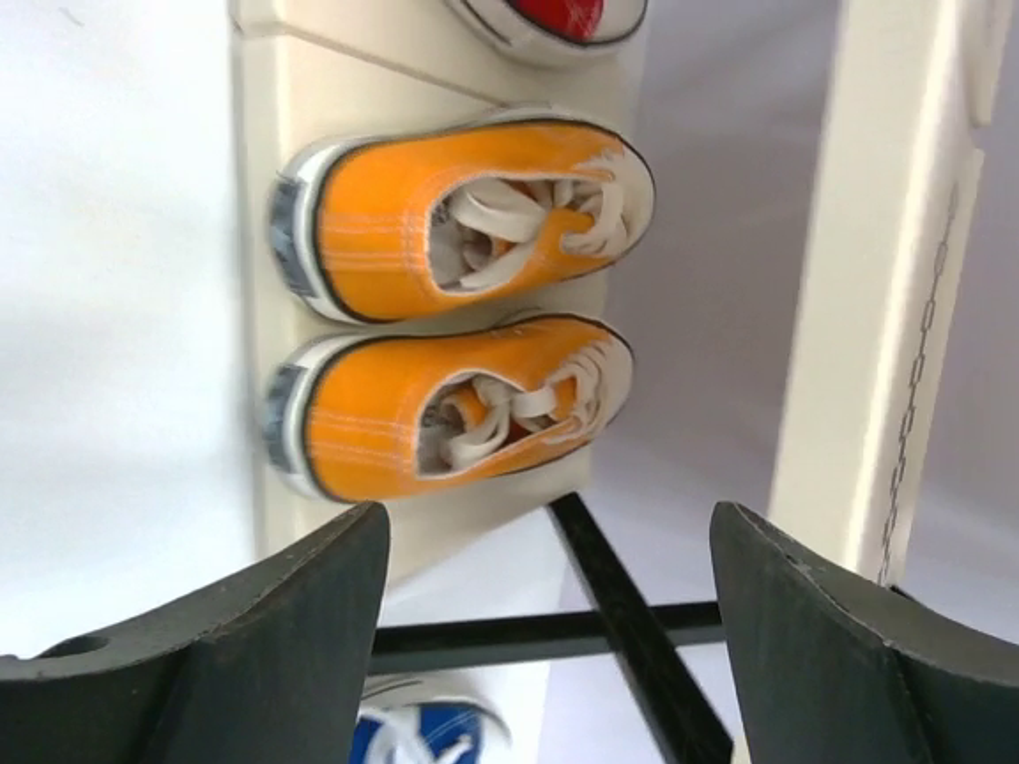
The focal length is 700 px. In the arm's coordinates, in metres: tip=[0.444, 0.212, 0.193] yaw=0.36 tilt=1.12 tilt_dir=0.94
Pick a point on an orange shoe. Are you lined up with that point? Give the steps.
Orange shoe: pixel (513, 202)
Going straight down, the gripper lands at: (92, 393)
Error right in the image ≈ 0.130 m
Error up in the image ≈ 0.059 m
Image right, in the arm's axes = (cos(yaw), sin(yaw)) = (cos(0.36), sin(0.36)) = (0.936, 0.352)
Image up, in the arm's axes = (-sin(yaw), cos(yaw)) = (-0.352, 0.936)
Move = error right × image right + error up × image up = 0.130 × (0.936, 0.352) + 0.059 × (-0.352, 0.936) = (0.101, 0.101) m
Goal = tip + move = (0.444, 0.212) + (0.101, 0.101) = (0.545, 0.313) m
Length of the move = √(0.101² + 0.101²) = 0.143 m
Lined up (within 0.02 m)? 0.143 ≥ 0.02, so no
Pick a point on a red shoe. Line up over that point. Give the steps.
Red shoe: pixel (552, 34)
Going straight down, the gripper lands at: (92, 393)
Error right in the image ≈ 0.196 m
Error up in the image ≈ 0.130 m
Image right, in the arm's axes = (cos(yaw), sin(yaw)) = (cos(0.36), sin(0.36)) = (0.936, 0.352)
Image up, in the arm's axes = (-sin(yaw), cos(yaw)) = (-0.352, 0.936)
Move = error right × image right + error up × image up = 0.196 × (0.936, 0.352) + 0.130 × (-0.352, 0.936) = (0.138, 0.191) m
Goal = tip + move = (0.444, 0.212) + (0.138, 0.191) = (0.582, 0.403) m
Length of the move = √(0.138² + 0.191²) = 0.236 m
Lined up before the move (within 0.02 m)? 0.236 ≥ 0.02, so no
